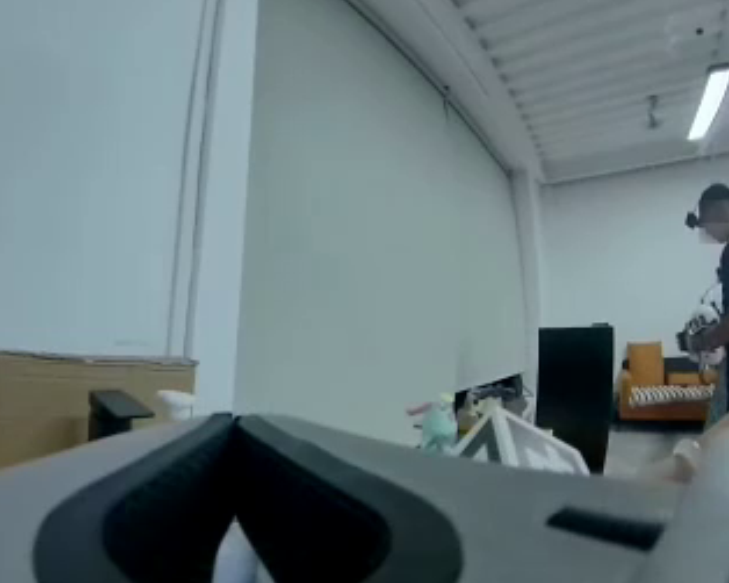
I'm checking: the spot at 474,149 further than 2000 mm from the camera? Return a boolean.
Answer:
True
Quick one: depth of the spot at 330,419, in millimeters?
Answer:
1177 mm.
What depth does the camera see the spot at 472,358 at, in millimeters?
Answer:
2446 mm.
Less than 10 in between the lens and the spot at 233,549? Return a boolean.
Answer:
False
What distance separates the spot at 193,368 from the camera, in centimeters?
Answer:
50.1 cm.
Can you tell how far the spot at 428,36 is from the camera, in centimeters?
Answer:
187.3 cm.
